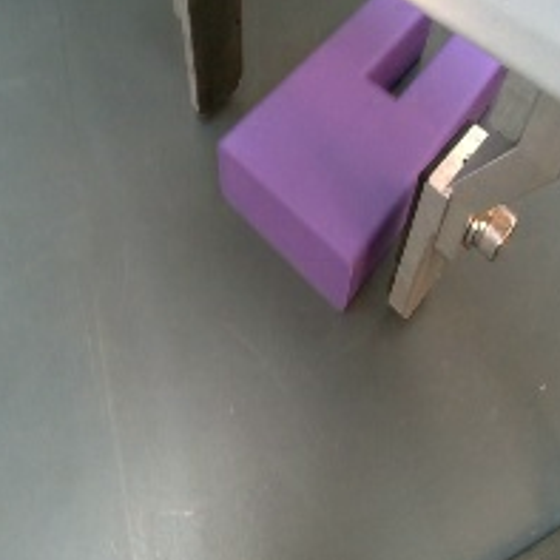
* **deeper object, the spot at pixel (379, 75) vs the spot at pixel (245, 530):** spot at pixel (379, 75)
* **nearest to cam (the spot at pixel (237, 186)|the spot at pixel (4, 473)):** spot at pixel (4, 473)
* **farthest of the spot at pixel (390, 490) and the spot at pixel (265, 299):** spot at pixel (265, 299)
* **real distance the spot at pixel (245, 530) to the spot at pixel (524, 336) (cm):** 9.1
